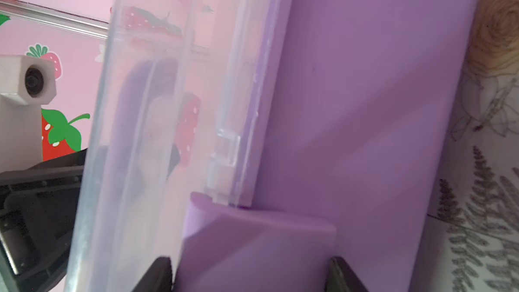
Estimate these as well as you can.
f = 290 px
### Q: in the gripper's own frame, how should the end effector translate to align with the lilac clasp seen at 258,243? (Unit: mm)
3 mm to the right / 17 mm up

